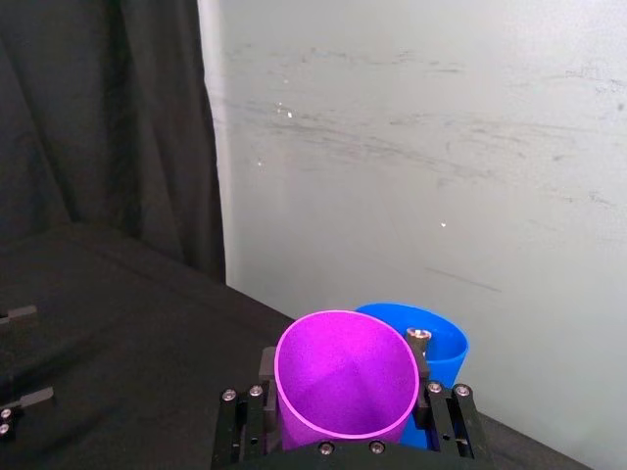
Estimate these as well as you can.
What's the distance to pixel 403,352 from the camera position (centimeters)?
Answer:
Roughly 15.4 cm.
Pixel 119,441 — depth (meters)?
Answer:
Roughly 0.339 m.
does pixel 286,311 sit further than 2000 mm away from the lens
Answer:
No.
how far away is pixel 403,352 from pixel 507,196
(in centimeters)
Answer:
Roughly 48.2 cm.
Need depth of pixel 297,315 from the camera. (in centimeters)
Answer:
Roughly 94.7 cm.
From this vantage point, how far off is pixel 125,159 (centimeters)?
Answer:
Roughly 74.7 cm.
